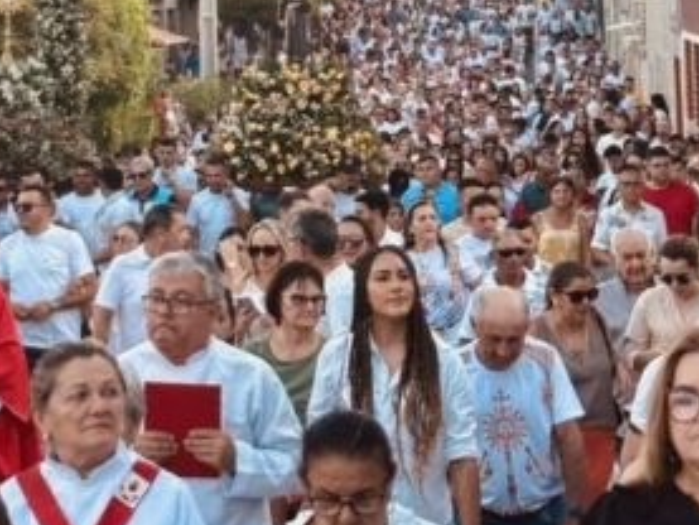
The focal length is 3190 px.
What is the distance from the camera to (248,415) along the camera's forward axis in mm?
9262

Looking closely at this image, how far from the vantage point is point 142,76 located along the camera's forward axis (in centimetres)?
4734

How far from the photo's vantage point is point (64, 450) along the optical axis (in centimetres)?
758

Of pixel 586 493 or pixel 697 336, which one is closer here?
pixel 697 336

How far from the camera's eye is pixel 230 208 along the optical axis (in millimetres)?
22830

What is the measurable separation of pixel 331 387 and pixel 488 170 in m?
13.4

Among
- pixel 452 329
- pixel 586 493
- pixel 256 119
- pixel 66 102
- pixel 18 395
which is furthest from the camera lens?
pixel 66 102

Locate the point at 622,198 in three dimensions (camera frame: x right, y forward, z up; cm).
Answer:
(162, 1905, 38)

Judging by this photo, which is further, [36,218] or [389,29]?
[389,29]

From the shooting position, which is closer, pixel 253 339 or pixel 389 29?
pixel 253 339

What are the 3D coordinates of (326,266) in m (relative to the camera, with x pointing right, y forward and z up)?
(-0.10, 13.78, -0.02)

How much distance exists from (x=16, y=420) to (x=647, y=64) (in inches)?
1627

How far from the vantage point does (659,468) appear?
21.2ft

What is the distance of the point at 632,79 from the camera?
2147 inches

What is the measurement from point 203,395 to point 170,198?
16.1m

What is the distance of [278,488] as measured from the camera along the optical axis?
9.05 meters

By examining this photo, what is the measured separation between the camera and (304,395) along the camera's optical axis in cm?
1071

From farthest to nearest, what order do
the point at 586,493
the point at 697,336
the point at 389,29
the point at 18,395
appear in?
the point at 389,29
the point at 18,395
the point at 586,493
the point at 697,336

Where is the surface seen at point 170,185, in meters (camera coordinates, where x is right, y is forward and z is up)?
(-1.50, 26.62, 0.64)

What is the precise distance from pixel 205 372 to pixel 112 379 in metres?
1.61

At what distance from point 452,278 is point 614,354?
4599mm

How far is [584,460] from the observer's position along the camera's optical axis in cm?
1048

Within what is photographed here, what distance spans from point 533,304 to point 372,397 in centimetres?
494
